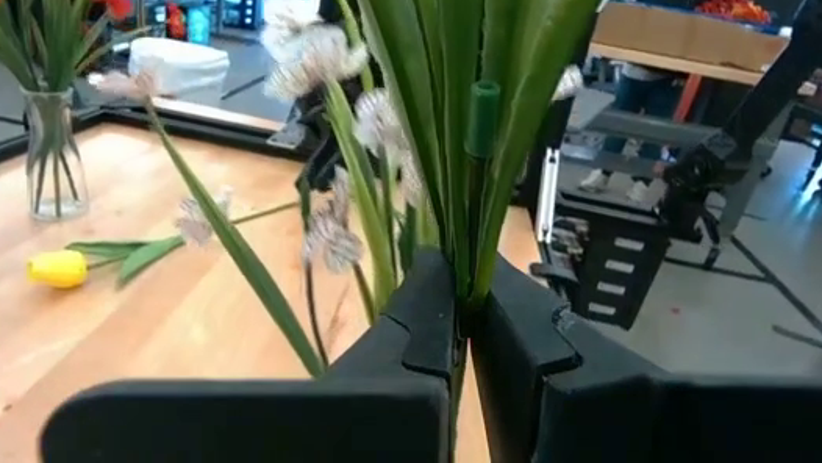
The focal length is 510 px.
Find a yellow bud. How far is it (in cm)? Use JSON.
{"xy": [55, 268], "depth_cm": 45.0}
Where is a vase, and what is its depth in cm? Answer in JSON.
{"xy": [55, 175], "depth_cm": 56.9}
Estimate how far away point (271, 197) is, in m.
0.725
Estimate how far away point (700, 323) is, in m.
2.357
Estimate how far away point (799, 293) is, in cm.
278.8
